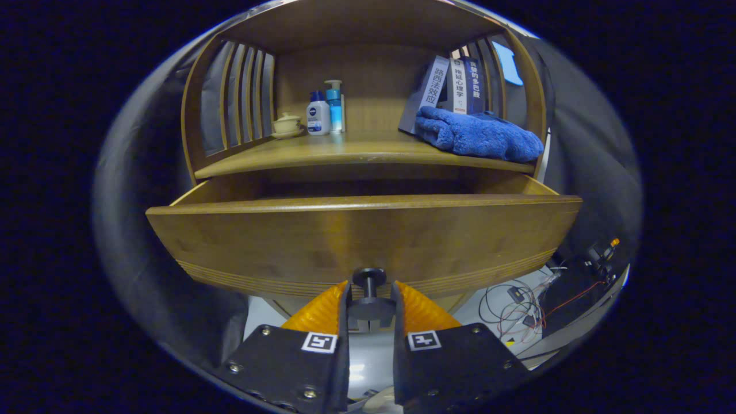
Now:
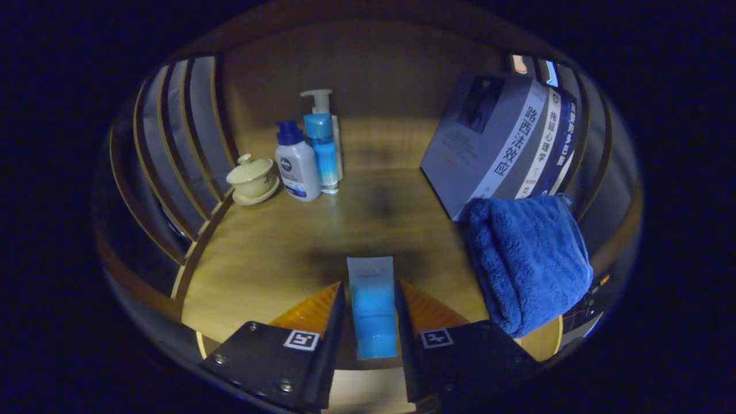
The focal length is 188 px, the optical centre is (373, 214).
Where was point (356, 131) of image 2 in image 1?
[355, 106]
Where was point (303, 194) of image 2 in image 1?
[319, 129]
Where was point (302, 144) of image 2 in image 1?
[324, 101]
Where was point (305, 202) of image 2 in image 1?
[319, 135]
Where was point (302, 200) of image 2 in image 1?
[317, 134]
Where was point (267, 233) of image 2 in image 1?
[292, 141]
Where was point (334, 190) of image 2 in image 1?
[339, 132]
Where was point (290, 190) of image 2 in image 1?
[311, 129]
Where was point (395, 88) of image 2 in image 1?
[378, 82]
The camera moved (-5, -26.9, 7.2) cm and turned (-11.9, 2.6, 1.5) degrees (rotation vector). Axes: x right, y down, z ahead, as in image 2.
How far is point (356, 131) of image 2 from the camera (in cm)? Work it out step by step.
Match in image 1: (355, 106)
Lens distortion: too large to triangulate
Depth ≈ 28.6 cm
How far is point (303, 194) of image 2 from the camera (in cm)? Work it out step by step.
Match in image 1: (319, 129)
Lens distortion: too large to triangulate
Depth ≈ 25.8 cm
